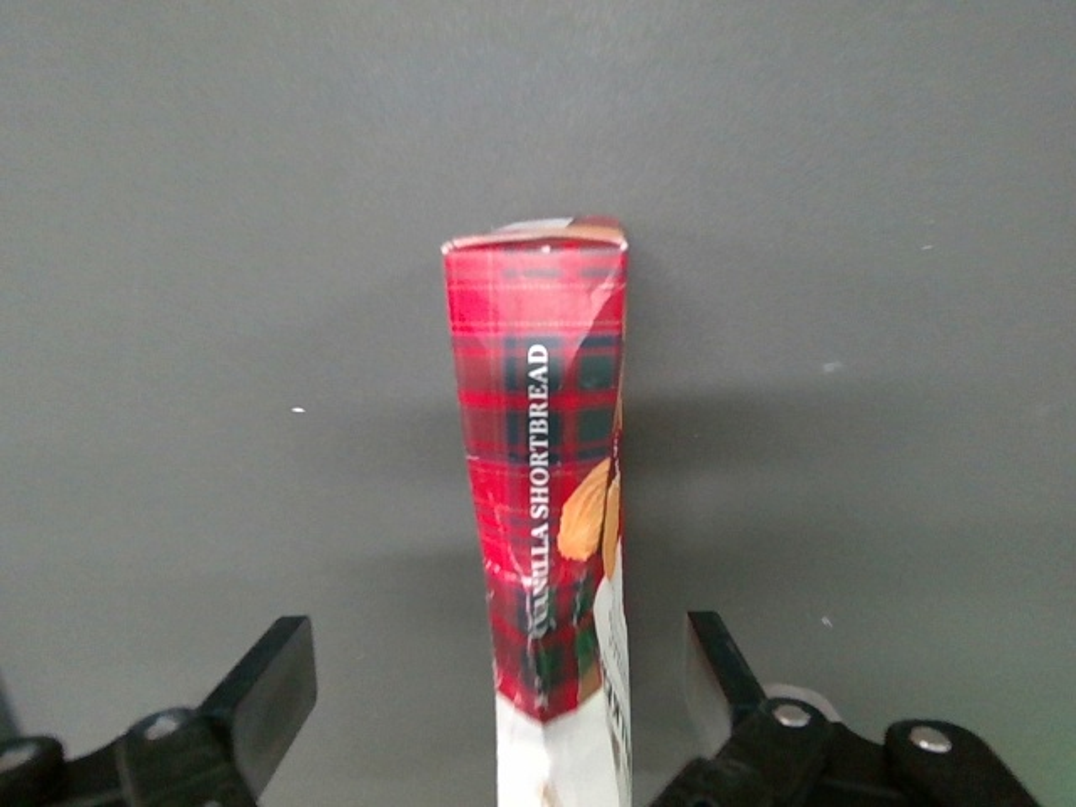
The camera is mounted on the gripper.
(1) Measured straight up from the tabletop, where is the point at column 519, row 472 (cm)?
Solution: It's 10.2 centimeters up.
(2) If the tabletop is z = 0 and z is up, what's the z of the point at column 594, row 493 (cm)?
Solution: Its height is 9.9 centimeters.
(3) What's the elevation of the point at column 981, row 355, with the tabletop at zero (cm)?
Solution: Its height is 0.0 centimeters.
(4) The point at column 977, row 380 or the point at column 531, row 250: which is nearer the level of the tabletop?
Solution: It's the point at column 977, row 380.
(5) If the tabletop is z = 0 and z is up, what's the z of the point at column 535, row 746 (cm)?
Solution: Its height is 10.5 centimeters.
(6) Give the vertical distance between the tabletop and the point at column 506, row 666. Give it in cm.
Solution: Its height is 9.9 centimeters.
